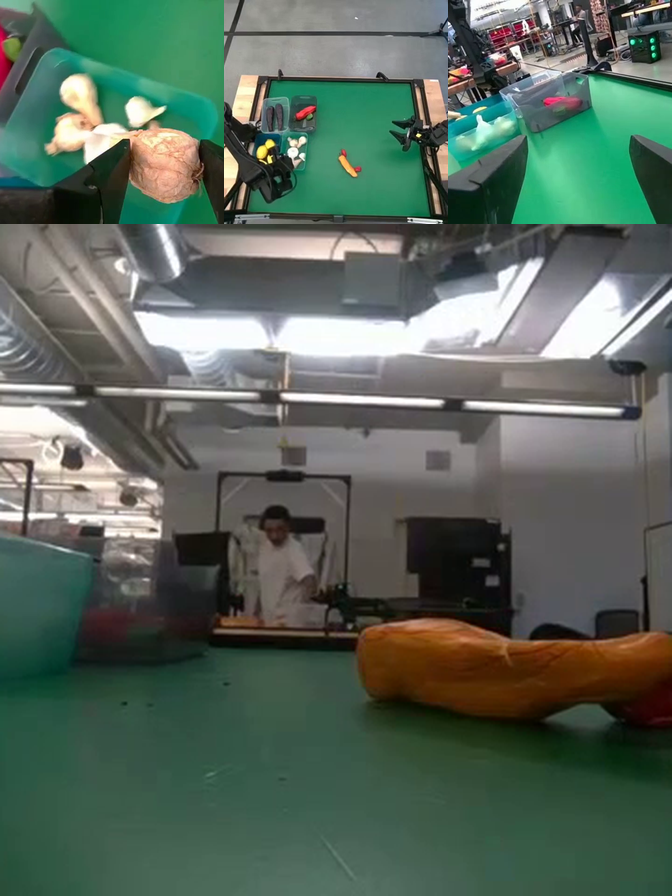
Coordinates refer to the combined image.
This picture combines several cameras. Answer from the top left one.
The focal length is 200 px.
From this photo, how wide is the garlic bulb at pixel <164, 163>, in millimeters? 34 millimeters
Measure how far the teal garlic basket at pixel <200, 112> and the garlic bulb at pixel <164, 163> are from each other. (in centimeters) 14.0 centimeters
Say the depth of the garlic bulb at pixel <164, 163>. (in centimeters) 9.2 centimeters
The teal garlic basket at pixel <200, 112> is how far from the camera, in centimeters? 21.8 centimeters
